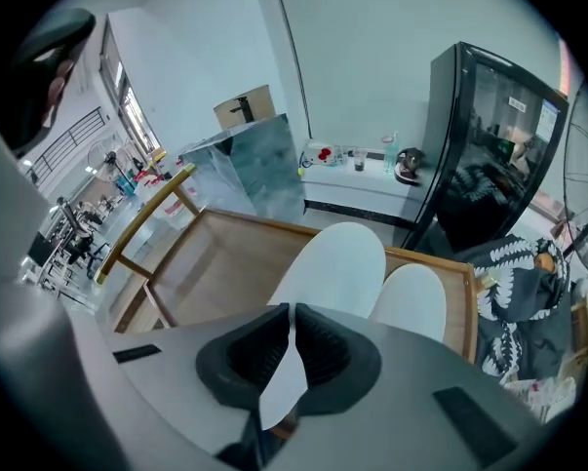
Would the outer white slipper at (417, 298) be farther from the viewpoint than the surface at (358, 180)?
No
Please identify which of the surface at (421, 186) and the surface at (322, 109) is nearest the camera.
The surface at (421, 186)
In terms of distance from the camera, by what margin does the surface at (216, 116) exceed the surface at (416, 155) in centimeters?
30.1cm
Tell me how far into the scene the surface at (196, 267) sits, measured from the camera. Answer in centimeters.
29.6cm
